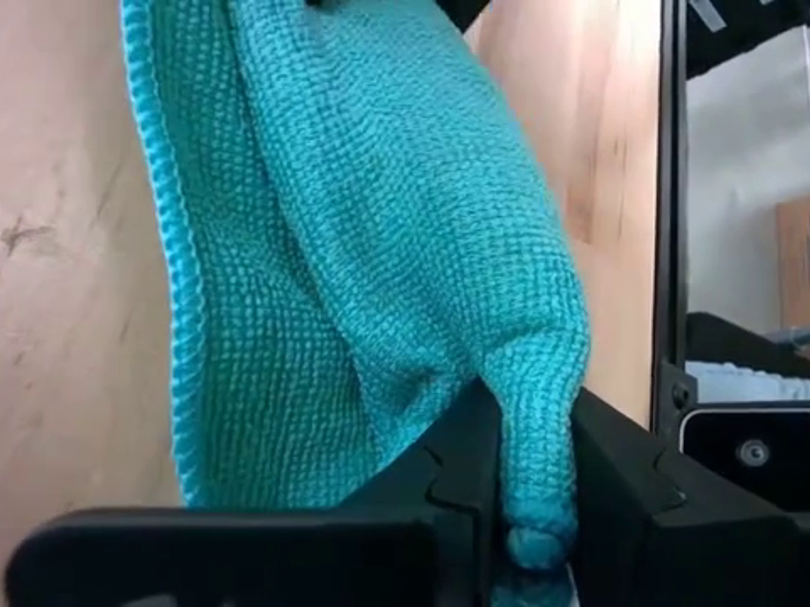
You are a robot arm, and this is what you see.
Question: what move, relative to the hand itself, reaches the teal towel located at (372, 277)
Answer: 3.1 centimetres to the left, 2.5 centimetres up, 0.3 centimetres forward

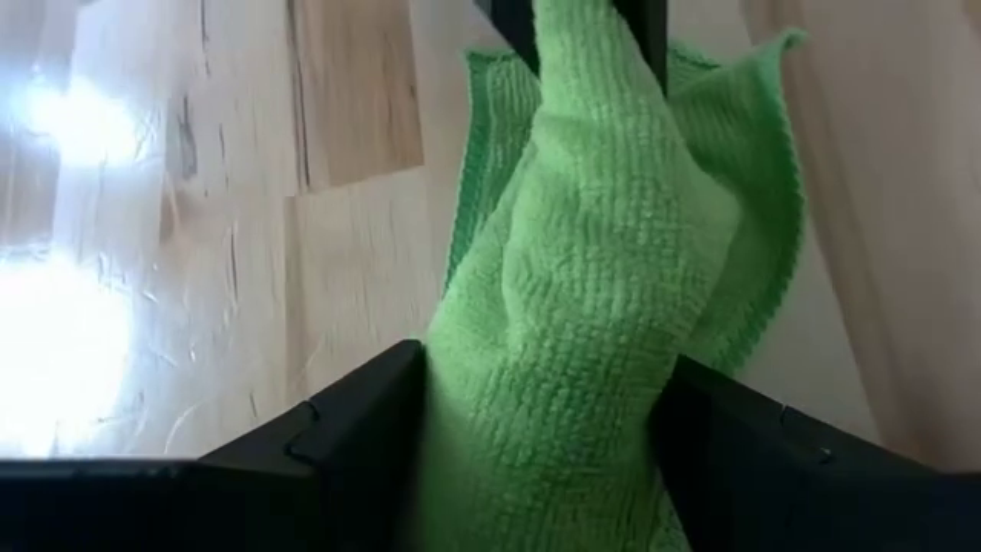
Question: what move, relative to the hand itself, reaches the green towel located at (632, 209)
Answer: 1.4 centimetres to the right, 3.8 centimetres up, 1.1 centimetres back

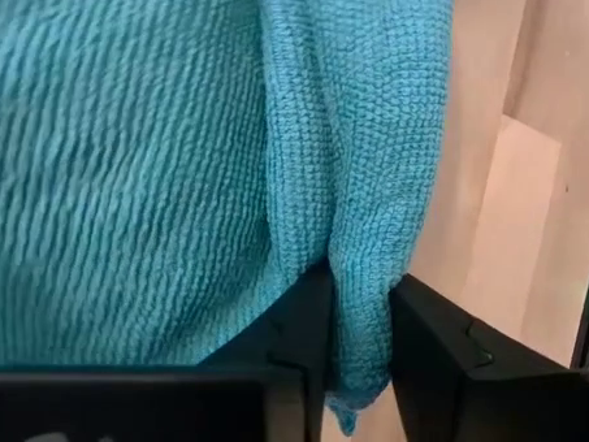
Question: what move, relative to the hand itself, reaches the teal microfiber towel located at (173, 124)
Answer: 4.2 centimetres to the left, 4.2 centimetres up, 0.6 centimetres back

